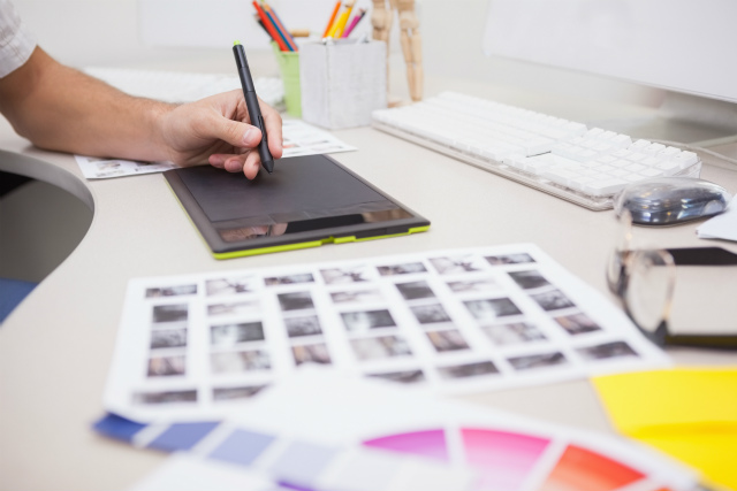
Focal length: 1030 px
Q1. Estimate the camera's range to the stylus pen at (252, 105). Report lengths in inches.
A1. About 39.4 in from the camera.

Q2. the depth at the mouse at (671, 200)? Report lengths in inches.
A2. Around 33.6 in.

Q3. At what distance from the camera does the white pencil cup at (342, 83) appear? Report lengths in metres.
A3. It's roughly 1.194 m from the lens.

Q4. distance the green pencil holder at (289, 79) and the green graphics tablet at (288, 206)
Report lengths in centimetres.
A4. 42.5 cm or so.

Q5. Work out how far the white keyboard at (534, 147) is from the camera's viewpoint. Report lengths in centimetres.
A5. Looks like 98.5 cm.

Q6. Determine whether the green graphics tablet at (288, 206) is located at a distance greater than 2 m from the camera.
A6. No.

